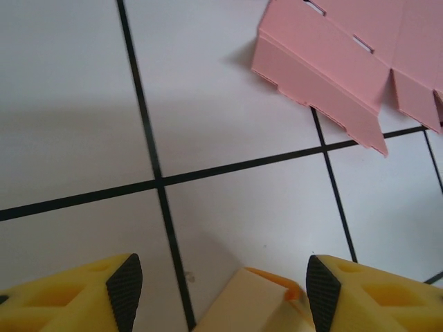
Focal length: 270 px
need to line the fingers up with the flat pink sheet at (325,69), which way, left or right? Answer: Right.
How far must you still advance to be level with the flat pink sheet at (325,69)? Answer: 11.5 cm.
